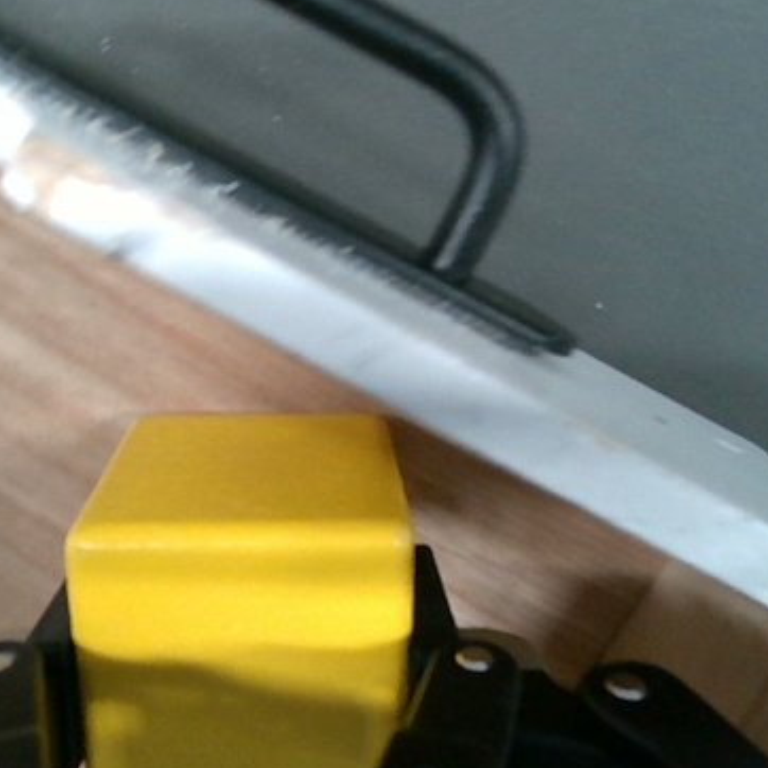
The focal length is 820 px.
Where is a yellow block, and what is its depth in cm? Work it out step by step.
Pixel: (238, 544)
Edges: (73, 615), (410, 615)
Span in pixels = 410 - 73 = 337 px
Actual span ≈ 4.9 cm
Depth = focal length × actual span / span in pixels = 820 × 4.9 / 337 = 11.9 cm
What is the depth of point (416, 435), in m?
0.169
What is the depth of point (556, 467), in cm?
9.6
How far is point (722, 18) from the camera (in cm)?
25.3
